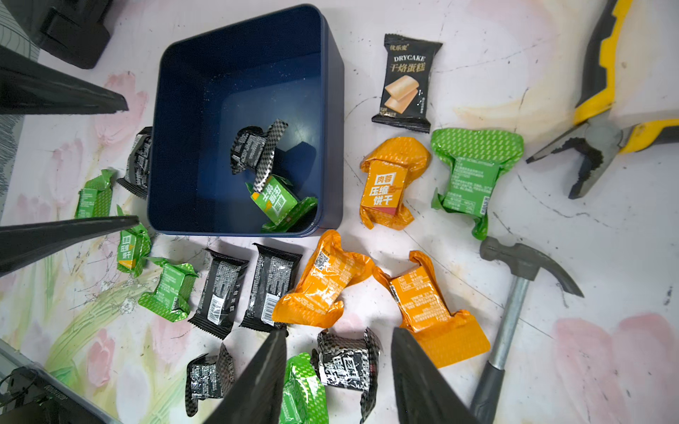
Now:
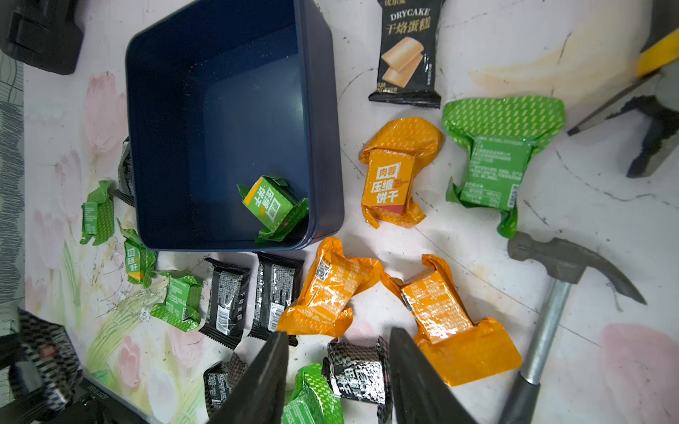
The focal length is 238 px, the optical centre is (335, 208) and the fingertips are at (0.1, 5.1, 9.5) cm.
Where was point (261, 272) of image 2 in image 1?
[261, 263]
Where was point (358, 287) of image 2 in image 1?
[351, 279]
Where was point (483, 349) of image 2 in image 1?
[458, 338]
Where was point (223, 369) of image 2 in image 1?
[208, 361]
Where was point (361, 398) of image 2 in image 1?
[346, 385]
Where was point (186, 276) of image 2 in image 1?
[184, 263]
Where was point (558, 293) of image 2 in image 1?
[518, 288]
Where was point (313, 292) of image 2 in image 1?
[311, 280]
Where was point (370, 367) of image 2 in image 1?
[357, 355]
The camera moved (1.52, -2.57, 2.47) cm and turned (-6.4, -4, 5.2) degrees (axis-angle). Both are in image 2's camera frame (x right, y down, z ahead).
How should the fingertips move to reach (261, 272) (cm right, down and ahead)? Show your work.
Match in image 1: (261, 263)
Lens distortion: small
With the camera's turn undone = (261, 263) rotated by (6.4, 4, -5.2) degrees = (284, 240)
Parallax in y = 240 − 272 = -32 px
Pixels from centre = 240 − 208 = 32 px
Depth = (focal length × move down − pixels from centre × move ahead) / parallax = (238 × (-2.57) − 32 × 2.47) / (-32) = (-611.66 − 79.04) / (-32) = -690.7 / (-32) = 21.6 cm
Right of the camera ≈ -6.7 cm
Down from the camera ≈ 5.4 cm
From the fingertips = (right, down, depth) − fingertips = (-6.7, 5.4, 21.6) − (0.1, 5.1, 9.5) = (-6.8, 0.3, 12.1) cm
If I closed now, would that point be between the fingertips? no
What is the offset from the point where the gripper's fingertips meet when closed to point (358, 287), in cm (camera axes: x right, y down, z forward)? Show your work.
Match in image 1: (351, 279)
Lens distortion: small
With the camera's turn undone = (351, 279) rotated by (6.4, 4, -5.2) degrees = (372, 249)
Parallax in y = 249 − 287 = -38 px
Pixels from centre = 249 − 208 = 41 px
Depth = (focal length × move down − pixels from centre × move ahead) / parallax = (238 × (-2.57) − 41 × 2.47) / (-38) = (-611.66 − 101.27) / (-38) = -712.93 / (-38) = 18.8 cm
Right of the camera ≈ 1.8 cm
Down from the camera ≈ 5.8 cm
From the fingertips = (right, down, depth) − fingertips = (1.8, 5.8, 18.8) − (0.1, 5.1, 9.5) = (1.7, 0.7, 9.3) cm
If I closed now, would that point be between the fingertips? no
